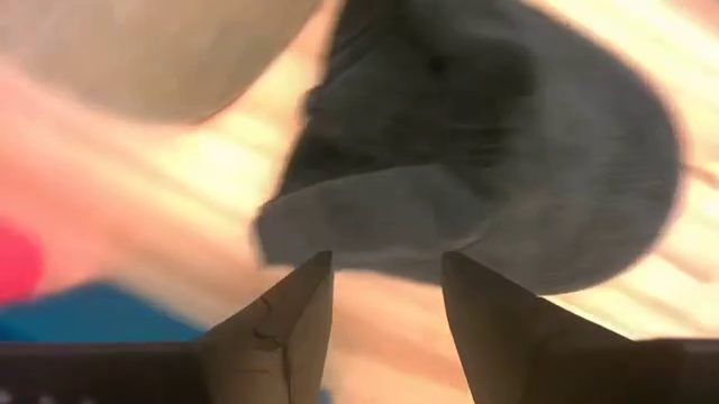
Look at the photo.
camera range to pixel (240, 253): 0.217m
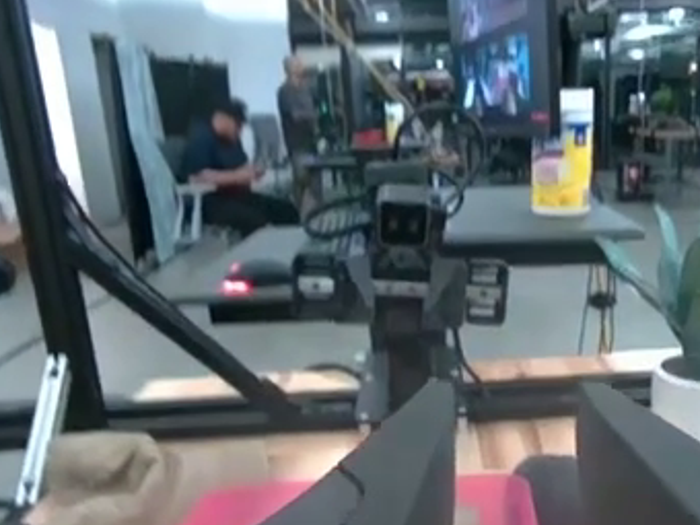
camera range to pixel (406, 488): 0.067m
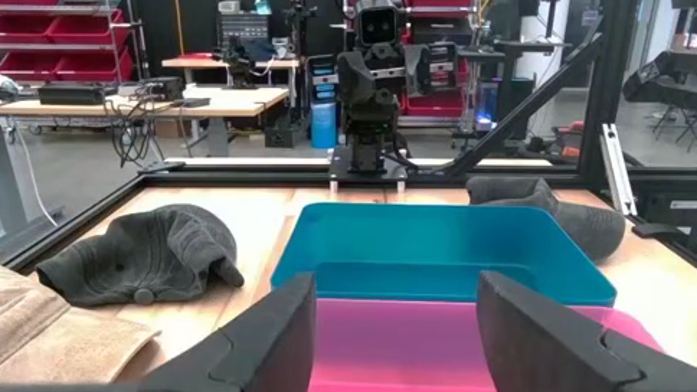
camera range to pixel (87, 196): 3.269m
